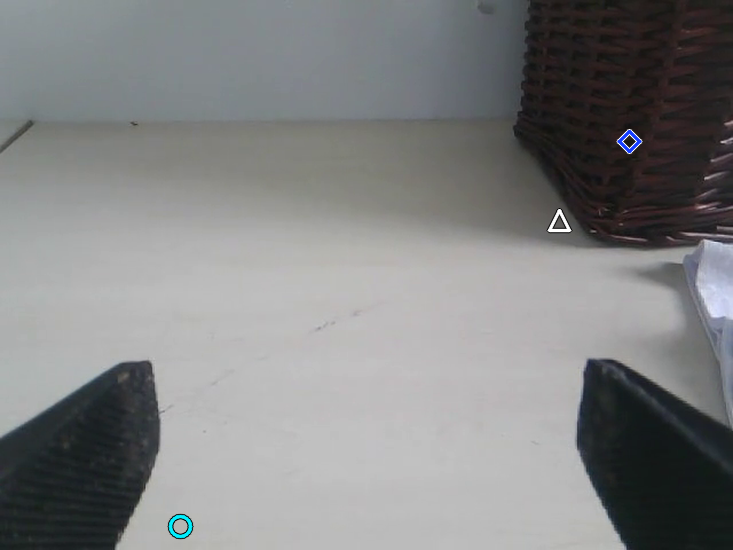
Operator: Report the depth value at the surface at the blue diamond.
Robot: It's 0.411 metres away.
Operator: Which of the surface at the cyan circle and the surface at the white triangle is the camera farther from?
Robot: The surface at the white triangle is farther.
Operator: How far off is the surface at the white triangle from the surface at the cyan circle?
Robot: I get 0.368 metres.
